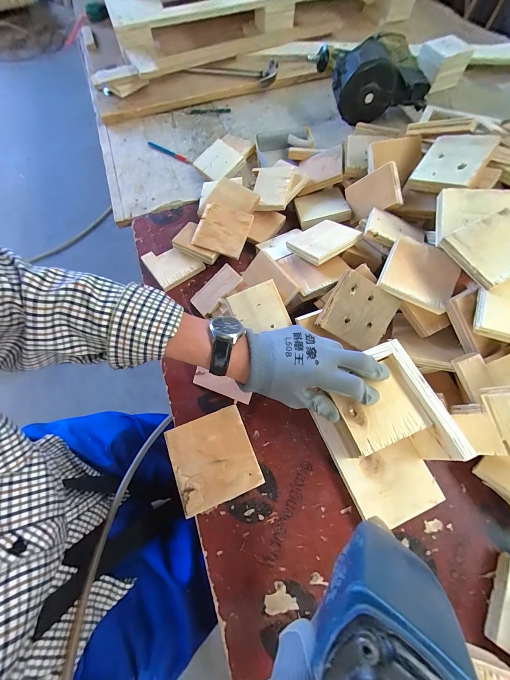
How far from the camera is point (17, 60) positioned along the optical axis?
4.759 feet

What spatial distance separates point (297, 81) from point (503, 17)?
6.593 feet

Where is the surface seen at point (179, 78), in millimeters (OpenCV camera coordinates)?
(-205, -695, 676)

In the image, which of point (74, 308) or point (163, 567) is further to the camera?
point (163, 567)

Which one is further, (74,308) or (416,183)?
(416,183)

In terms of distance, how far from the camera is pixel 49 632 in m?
0.297

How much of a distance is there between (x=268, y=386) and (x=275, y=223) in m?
0.349

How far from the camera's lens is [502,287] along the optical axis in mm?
333

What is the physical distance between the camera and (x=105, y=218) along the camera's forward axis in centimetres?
122.4

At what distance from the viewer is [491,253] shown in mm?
331

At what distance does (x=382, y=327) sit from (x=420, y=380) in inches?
3.59

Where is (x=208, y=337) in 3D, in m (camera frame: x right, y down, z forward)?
(-0.053, -0.004, 0.294)

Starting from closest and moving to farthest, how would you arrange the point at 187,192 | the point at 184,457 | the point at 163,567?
the point at 184,457 → the point at 163,567 → the point at 187,192

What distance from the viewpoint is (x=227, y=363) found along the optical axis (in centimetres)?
29.5

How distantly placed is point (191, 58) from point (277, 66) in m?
0.232

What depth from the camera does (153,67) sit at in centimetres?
59.4

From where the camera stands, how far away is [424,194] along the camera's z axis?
16.96 inches

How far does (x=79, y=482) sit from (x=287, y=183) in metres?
0.614

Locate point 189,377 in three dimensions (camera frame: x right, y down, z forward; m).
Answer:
(-0.102, 0.056, 0.402)

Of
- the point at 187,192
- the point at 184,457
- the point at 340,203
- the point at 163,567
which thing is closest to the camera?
the point at 184,457

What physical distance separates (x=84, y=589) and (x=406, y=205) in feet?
2.346

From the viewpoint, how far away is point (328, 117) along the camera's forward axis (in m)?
0.673

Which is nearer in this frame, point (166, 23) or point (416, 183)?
point (416, 183)
